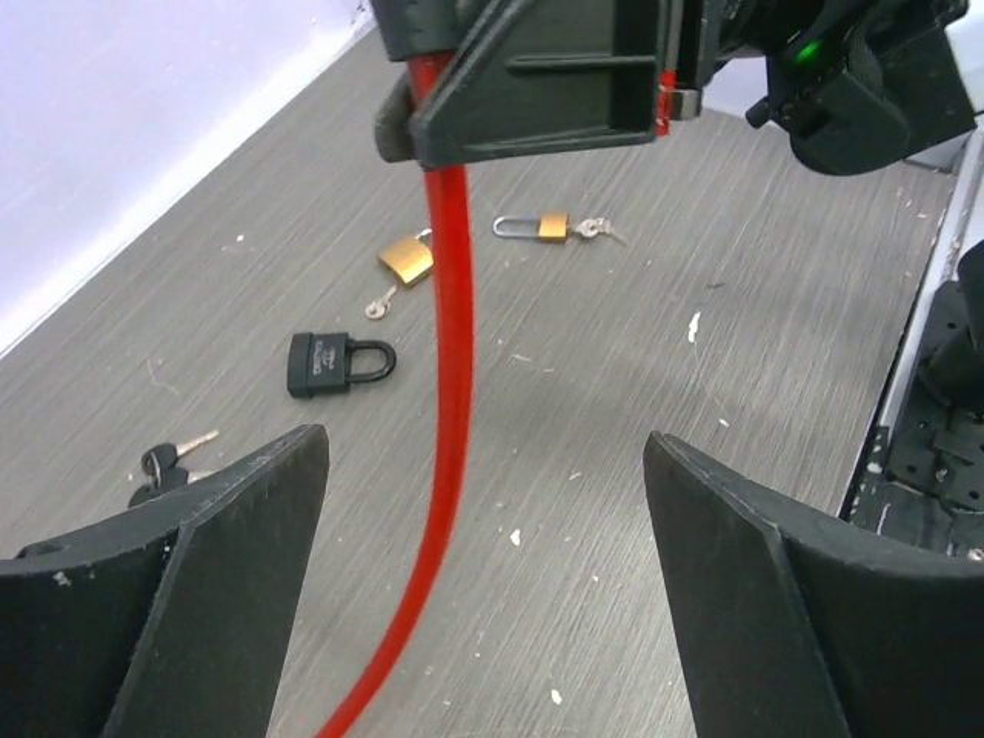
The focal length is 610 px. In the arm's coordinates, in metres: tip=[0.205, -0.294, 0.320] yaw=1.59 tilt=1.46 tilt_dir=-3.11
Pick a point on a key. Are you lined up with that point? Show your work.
Key: pixel (162, 457)
Where the gripper would land, going straight down: (529, 645)
Gap right in the image ≈ -0.298 m
Gap up in the image ≈ 0.142 m
Image right, in the arm's axes = (cos(yaw), sin(yaw)) = (cos(1.59), sin(1.59)) = (-0.019, 1.000)
Image up, in the arm's axes = (-sin(yaw), cos(yaw)) = (-1.000, -0.019)
Move = gap right × image right + gap up × image up = -0.298 × (-0.019, 1.000) + 0.142 × (-1.000, -0.019) = (-0.136, -0.301) m
Target = tip + move = (0.205, -0.294) + (-0.136, -0.301) = (0.069, -0.595) m
Distance to move = √((-0.136)² + (-0.301)²) = 0.330 m
Lined up (within 0.02 m)? 0.330 ≥ 0.02, so no
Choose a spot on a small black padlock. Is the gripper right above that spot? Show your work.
Small black padlock: pixel (319, 360)
Where the gripper would land, going straight down: (529, 645)
Gap right in the image ≈ -0.169 m
Gap up in the image ≈ 0.215 m
Image right, in the arm's axes = (cos(yaw), sin(yaw)) = (cos(1.59), sin(1.59)) = (-0.019, 1.000)
Image up, in the arm's axes = (-sin(yaw), cos(yaw)) = (-1.000, -0.019)
Move = gap right × image right + gap up × image up = -0.169 × (-0.019, 1.000) + 0.215 × (-1.000, -0.019) = (-0.212, -0.173) m
Target = tip + move = (0.205, -0.294) + (-0.212, -0.173) = (-0.007, -0.467) m
Distance to move = √((-0.212)² + (-0.173)²) = 0.274 m
Lined up (within 0.02 m)? 0.274 ≥ 0.02, so no
